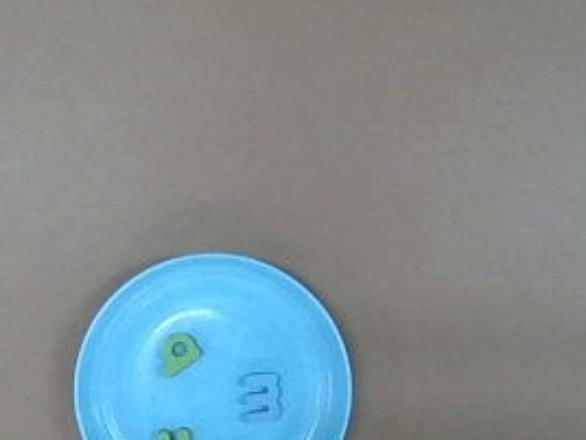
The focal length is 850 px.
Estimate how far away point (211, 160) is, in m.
0.63
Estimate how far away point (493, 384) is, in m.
0.64
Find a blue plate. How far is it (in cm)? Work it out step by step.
Pixel: (213, 373)
Edge pixels: (75, 390), (350, 390)
Size in pixels = 350 - 75 = 275 px
Physical size ≈ 19.9 cm
Depth = focal length · physical size / size in pixels = 850 · 19.9 / 275 = 61.5 cm
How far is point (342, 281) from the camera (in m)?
0.63
